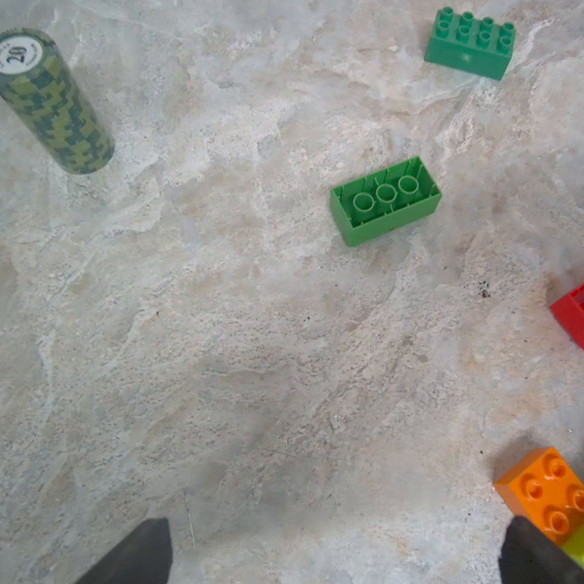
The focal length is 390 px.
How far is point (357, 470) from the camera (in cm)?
20.2
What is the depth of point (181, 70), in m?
0.296
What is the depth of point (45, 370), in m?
0.214
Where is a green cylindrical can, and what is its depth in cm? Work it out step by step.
Pixel: (47, 101)
Edge pixels: (23, 123), (75, 80)
Size in the image = sqrt((75 - 23)^2 + (123 - 80)^2) = 67 px
Real size: about 3.7 cm
Distance from the camera = focal length * real size / size in the image = 390 * 3.7 / 67 = 21.5 cm
